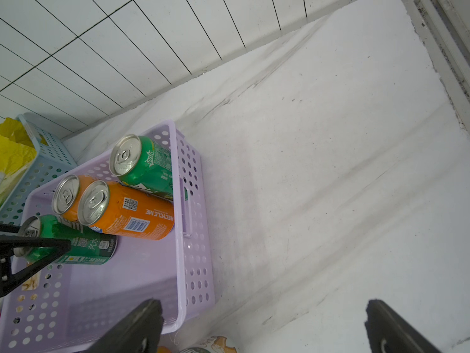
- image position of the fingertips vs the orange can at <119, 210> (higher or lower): lower
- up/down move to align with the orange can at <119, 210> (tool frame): down by 0.052 metres
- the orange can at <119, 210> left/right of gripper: left
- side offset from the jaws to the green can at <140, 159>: left by 0.156 metres
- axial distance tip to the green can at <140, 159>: 0.189 metres
